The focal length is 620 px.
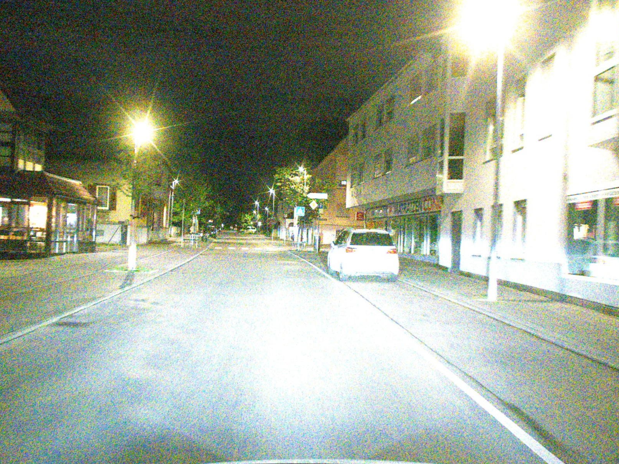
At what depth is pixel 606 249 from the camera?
486 inches

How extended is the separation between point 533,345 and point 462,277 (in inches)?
476

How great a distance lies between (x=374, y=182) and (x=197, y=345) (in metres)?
30.6

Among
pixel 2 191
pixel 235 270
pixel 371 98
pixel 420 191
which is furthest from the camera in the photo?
pixel 371 98

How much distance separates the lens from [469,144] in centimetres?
2238

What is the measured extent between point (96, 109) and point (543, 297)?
120ft

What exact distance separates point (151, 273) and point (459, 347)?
13.7 metres

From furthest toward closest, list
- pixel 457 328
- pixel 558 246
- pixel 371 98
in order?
pixel 371 98 > pixel 558 246 > pixel 457 328

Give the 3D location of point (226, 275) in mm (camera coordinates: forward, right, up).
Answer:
(20839, -2793, -1395)

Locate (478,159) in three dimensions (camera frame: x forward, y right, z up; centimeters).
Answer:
(2108, 566, 233)

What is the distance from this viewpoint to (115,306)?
12436 mm

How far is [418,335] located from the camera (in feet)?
31.3

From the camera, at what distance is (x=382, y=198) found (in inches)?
1425

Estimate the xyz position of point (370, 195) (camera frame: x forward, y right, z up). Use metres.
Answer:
(39.36, 3.85, 2.21)

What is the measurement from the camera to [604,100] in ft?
36.4

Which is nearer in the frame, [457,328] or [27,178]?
[457,328]

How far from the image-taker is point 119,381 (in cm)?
630

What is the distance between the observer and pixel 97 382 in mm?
6161

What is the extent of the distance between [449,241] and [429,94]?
7.41 m

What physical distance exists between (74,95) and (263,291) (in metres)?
34.6

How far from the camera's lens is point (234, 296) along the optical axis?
14.5 meters

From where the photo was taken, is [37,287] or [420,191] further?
[420,191]
